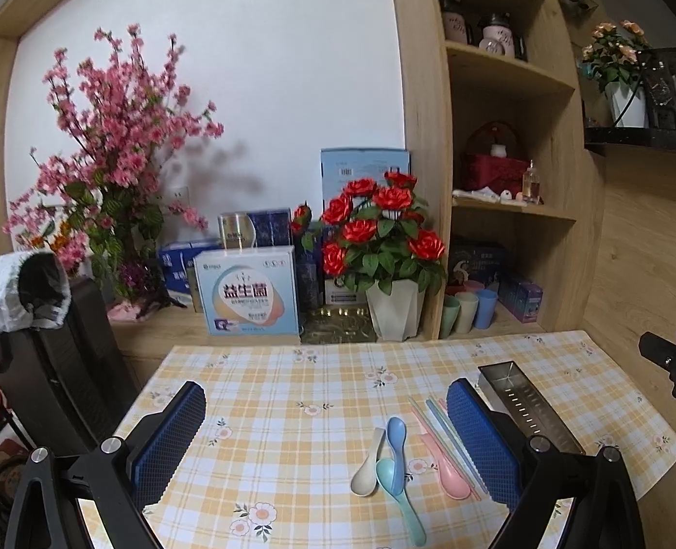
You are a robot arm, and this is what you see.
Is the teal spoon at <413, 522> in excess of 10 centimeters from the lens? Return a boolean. true
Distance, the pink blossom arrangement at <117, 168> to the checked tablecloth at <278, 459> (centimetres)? ~74.3 centimeters
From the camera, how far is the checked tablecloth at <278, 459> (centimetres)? ~39.5 centimeters
